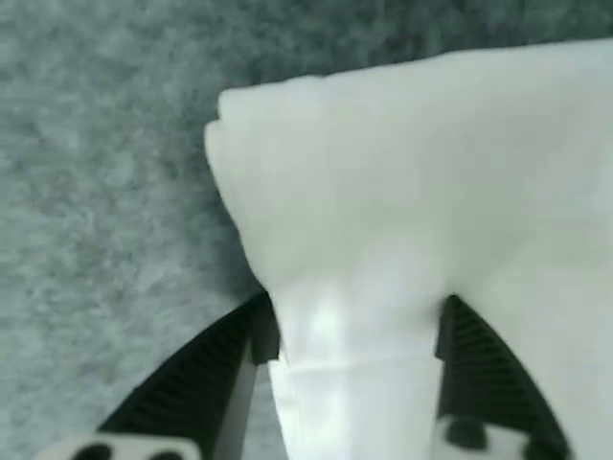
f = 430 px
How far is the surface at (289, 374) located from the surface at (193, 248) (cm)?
4.9 cm

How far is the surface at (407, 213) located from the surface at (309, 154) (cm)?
2.9 cm

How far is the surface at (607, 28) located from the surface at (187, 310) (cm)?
11.5 cm

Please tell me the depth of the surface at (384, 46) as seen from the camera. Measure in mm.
87 mm

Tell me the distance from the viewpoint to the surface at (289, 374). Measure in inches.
5.0 in

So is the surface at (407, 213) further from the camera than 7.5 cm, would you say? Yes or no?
yes

